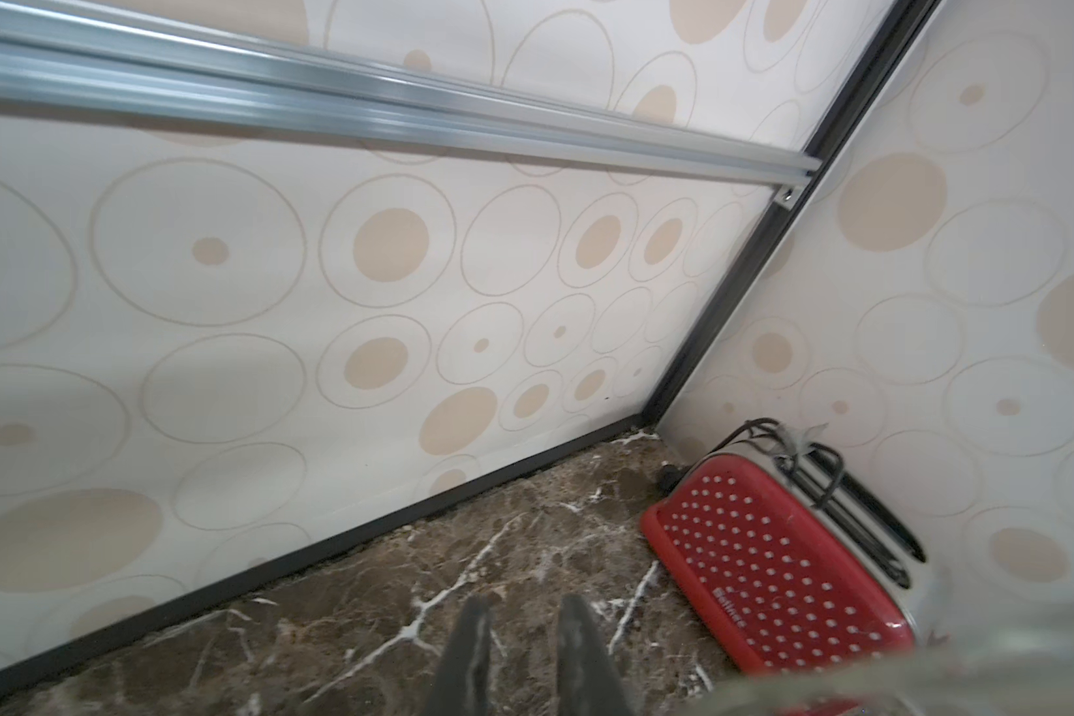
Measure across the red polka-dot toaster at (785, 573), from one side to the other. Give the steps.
Actual size ≈ 23.1 cm
Edges: (712, 633), (877, 499)
Size in pixels = sqrt((877 - 712)^2 + (633 - 499)^2) = 213 px
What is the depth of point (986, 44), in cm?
44.9
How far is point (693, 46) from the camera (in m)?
0.358
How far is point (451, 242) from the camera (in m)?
0.352
